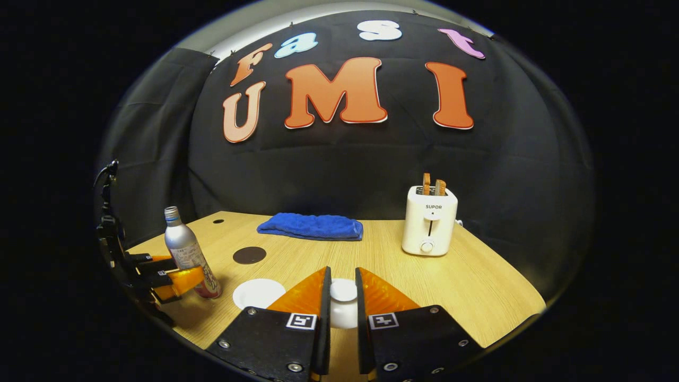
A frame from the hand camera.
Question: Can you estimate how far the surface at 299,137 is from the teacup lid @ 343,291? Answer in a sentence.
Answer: It comes to 629 millimeters.

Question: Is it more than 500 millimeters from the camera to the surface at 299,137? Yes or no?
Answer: yes

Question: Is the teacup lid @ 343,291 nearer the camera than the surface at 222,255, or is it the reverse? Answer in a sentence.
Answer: The teacup lid @ 343,291 is closer to the camera.

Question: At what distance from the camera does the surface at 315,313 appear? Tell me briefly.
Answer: 79 millimeters or so.

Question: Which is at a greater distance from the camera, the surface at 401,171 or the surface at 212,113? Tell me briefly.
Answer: Looks like the surface at 212,113.

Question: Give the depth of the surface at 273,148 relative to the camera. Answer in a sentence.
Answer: The surface at 273,148 sits about 658 millimeters away.

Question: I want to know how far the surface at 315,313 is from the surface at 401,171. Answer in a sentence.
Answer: That's roughly 554 millimeters.

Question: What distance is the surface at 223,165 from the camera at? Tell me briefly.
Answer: 754 millimeters from the camera.

